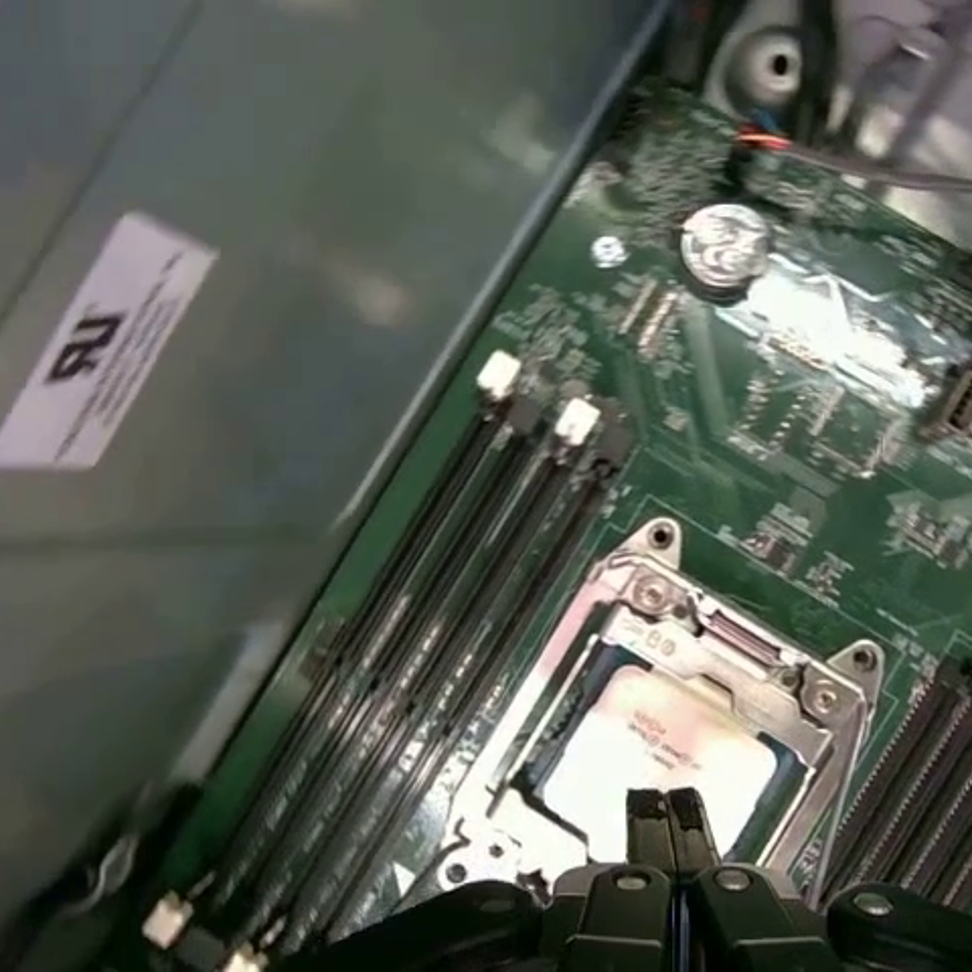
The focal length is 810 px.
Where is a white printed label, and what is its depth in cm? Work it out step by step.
Location: (138, 288)
Edges: (35, 468), (171, 231)
Span in the image = √((171 - 35)² + (468 - 231)²) = 273 px
Real span ≈ 3.0 cm
Distance from the camera = focal length · real span / span in the image = 810 · 3.0 / 273 = 8.9 cm
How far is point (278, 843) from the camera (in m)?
0.191
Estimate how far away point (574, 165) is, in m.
0.192
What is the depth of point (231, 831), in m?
0.193
